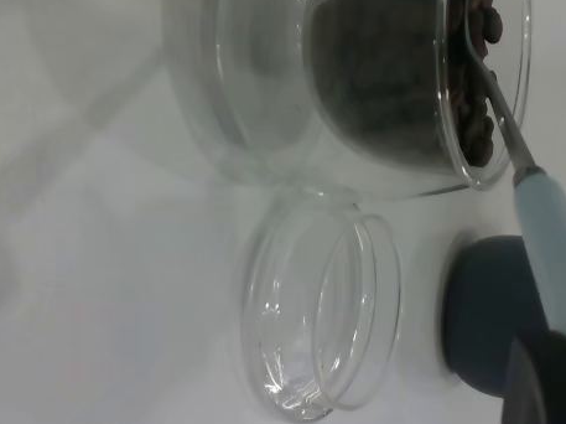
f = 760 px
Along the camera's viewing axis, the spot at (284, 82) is 27.5 cm out.
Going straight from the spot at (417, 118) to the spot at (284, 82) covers 8.4 cm.
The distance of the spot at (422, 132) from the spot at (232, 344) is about 10.4 cm.
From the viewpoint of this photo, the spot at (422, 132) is 20.3 cm away.
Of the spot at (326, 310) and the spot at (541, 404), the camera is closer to the spot at (541, 404).
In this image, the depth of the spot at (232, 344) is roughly 26.1 cm.
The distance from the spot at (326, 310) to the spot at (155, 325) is 10.5 cm.
